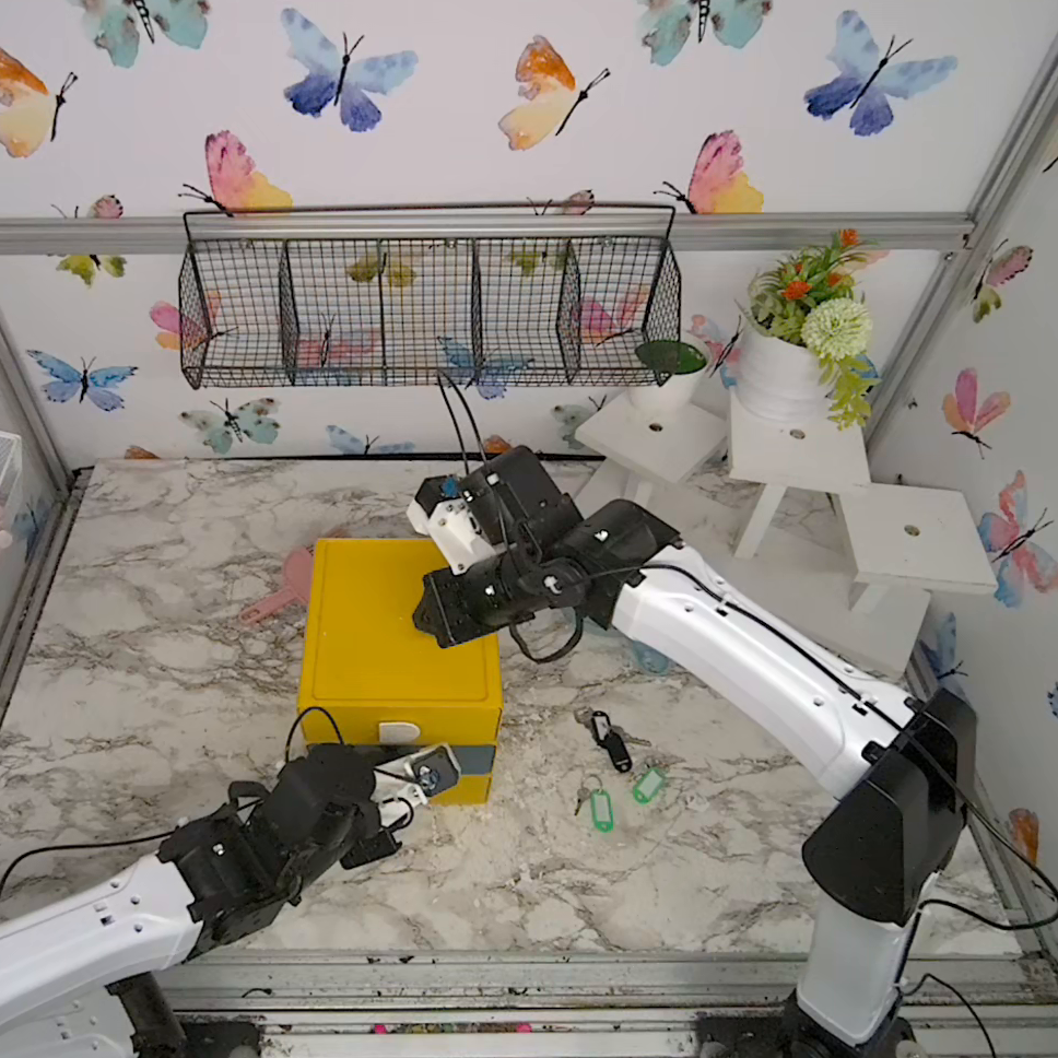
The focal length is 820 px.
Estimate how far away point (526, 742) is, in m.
0.965
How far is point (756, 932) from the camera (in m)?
0.833
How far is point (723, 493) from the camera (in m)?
1.214
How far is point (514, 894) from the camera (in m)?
0.853
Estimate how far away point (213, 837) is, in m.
0.613
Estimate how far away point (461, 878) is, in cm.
86.7
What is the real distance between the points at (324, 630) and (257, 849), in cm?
23.2
